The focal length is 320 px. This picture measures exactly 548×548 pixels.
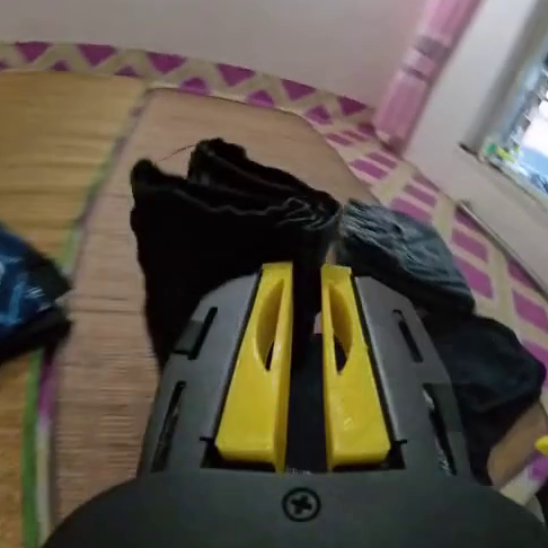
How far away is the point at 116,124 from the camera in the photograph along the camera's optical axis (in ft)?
3.366

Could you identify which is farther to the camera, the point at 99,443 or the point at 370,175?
the point at 370,175

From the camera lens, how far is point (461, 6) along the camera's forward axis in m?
1.289

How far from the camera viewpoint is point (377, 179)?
1398 mm

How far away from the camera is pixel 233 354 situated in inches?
3.32

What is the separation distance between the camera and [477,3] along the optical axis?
1258 mm

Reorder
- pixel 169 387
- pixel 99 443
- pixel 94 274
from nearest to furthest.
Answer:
pixel 169 387, pixel 99 443, pixel 94 274

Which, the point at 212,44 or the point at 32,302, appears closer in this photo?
the point at 32,302

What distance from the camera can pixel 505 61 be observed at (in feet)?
3.957

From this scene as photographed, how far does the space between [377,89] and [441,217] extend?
1.226m

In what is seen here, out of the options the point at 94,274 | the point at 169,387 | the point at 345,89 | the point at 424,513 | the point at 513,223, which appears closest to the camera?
the point at 424,513

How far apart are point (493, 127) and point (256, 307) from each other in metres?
2.046

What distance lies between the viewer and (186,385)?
0.078 meters

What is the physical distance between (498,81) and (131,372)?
6.848 ft

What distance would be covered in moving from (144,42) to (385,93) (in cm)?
164.2

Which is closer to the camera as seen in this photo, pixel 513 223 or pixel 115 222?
pixel 115 222

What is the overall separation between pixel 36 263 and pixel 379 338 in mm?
526

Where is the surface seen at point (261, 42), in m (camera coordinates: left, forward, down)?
(0.117, 1.622, -1.394)

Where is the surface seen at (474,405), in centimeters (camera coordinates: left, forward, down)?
(-37.2, 49.9, 25.7)

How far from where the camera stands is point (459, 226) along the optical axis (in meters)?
1.299

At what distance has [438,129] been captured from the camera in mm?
1689

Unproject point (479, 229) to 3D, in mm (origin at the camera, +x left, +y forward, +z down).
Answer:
(-1027, 1368, -218)

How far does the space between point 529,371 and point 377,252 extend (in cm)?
50.4
